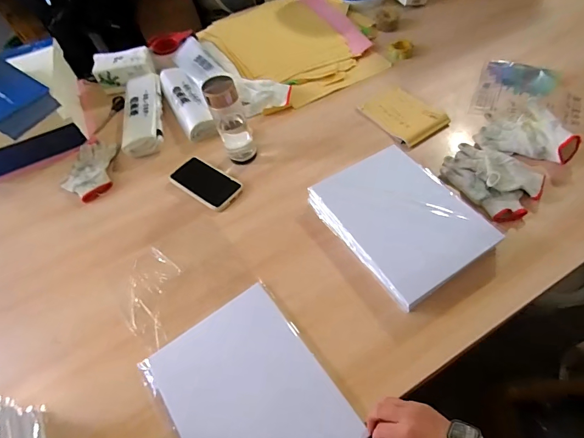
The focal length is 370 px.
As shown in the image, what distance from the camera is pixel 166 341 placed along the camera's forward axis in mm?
618

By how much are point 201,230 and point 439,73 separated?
0.730 metres

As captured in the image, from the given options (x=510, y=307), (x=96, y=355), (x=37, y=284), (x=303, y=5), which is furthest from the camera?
(x=303, y=5)

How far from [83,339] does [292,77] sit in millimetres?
785

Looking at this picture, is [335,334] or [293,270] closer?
[335,334]

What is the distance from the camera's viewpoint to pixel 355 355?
550 mm

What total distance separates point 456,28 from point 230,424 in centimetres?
117.0

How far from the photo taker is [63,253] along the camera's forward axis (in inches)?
31.07

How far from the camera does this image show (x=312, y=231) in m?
0.702

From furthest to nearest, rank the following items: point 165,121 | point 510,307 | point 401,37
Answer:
point 401,37 > point 165,121 > point 510,307

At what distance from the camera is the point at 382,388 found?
1.664 feet

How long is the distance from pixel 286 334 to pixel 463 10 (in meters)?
1.135

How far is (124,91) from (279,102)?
1.485ft

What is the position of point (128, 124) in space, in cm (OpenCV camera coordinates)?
(-39.1, -22.9, 92.6)

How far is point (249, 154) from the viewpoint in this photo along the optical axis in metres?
0.845

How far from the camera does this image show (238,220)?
0.743m

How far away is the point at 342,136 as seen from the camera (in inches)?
33.79

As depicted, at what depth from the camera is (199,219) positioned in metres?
0.764

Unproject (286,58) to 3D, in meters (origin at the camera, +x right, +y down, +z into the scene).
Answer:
(-0.013, -0.466, 1.068)

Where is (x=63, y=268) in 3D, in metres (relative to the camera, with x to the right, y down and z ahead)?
(-0.446, 0.097, 0.767)

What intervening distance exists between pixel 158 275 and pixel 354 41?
0.843m

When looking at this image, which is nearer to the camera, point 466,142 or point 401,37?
point 466,142

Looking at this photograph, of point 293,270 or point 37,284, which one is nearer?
point 293,270
